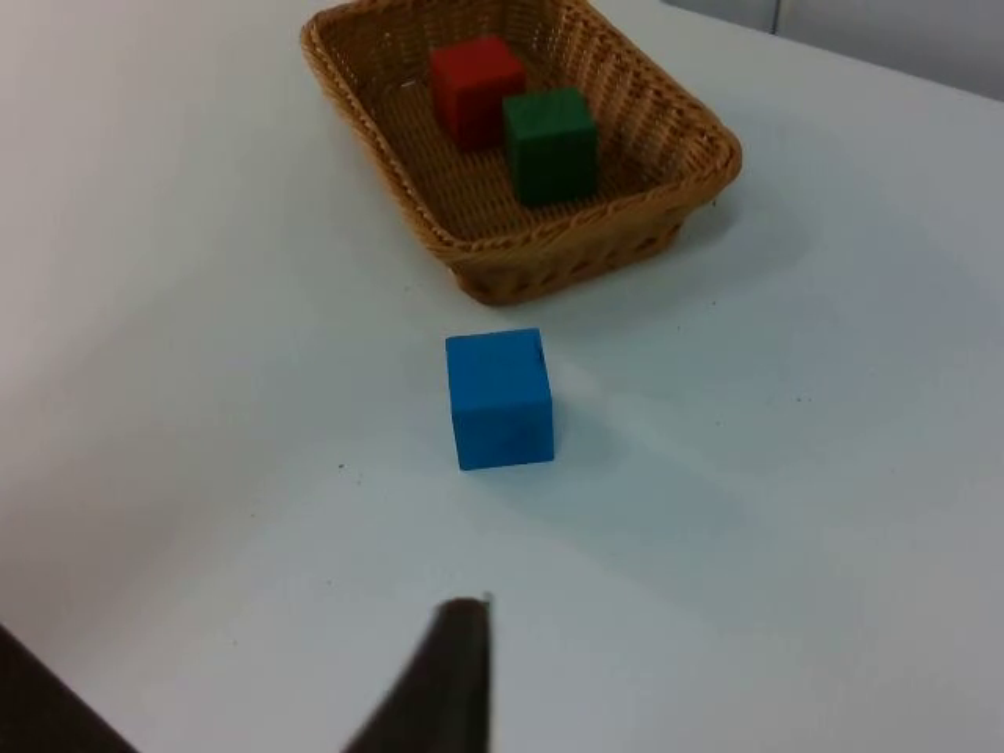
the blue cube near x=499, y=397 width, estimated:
4.8 cm
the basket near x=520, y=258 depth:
50.6 cm
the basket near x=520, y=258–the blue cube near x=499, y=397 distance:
9.3 cm
